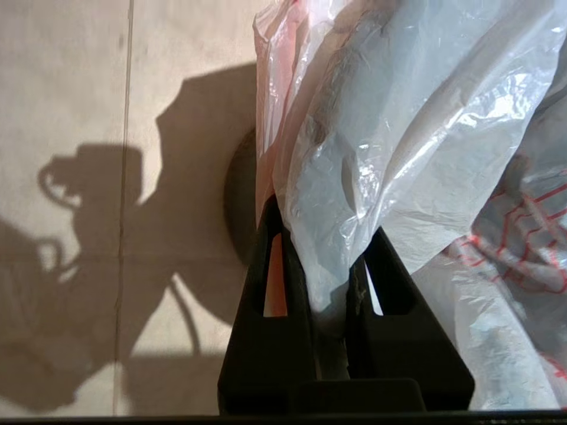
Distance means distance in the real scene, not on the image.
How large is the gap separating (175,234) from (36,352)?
16.2cm

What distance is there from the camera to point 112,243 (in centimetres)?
35.0

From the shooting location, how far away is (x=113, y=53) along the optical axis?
13.27 inches

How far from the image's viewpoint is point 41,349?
34.0 cm

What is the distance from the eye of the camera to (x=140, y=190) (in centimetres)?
35.3

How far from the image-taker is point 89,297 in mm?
348

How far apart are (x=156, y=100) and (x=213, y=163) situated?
0.076 meters

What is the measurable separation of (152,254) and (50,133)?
0.137m

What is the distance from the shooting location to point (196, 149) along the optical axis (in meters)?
0.363

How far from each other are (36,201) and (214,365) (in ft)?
0.746

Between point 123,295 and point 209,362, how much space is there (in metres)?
0.109

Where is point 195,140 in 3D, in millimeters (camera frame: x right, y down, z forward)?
(-83, -68, 362)

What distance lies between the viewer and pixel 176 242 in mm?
366

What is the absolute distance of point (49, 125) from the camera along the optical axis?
1.081 feet

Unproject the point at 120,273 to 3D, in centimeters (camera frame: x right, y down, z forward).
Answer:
(-15.2, 5.7, 35.4)

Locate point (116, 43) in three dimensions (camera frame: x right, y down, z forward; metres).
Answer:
(-0.147, -0.148, 0.337)

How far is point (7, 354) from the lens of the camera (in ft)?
1.093

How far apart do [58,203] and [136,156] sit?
0.079 meters
